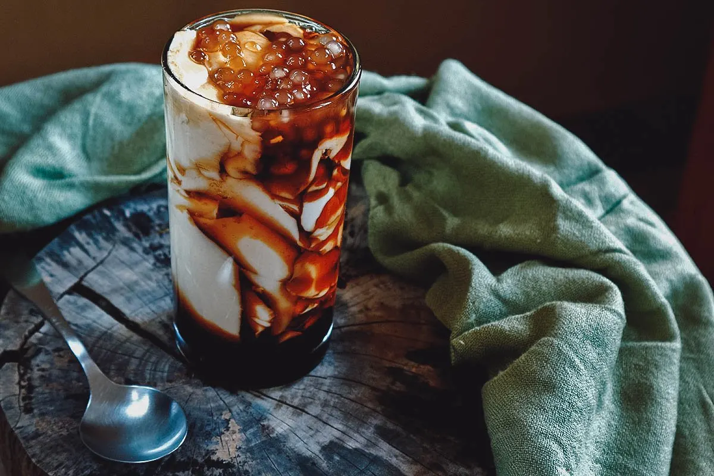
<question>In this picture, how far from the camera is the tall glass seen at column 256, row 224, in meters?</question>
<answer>It's 0.447m away.</answer>
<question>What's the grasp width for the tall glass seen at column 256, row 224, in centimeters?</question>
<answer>6.4cm wide.</answer>
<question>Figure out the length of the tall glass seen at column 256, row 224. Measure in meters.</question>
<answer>Approximately 0.140m.</answer>
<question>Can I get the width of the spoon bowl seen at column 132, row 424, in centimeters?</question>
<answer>Maybe 4.1cm.</answer>
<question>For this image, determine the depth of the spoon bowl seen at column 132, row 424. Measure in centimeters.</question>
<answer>It's 47.2cm away.</answer>
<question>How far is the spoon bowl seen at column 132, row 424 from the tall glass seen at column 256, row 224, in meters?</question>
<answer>Just about 0.096m.</answer>
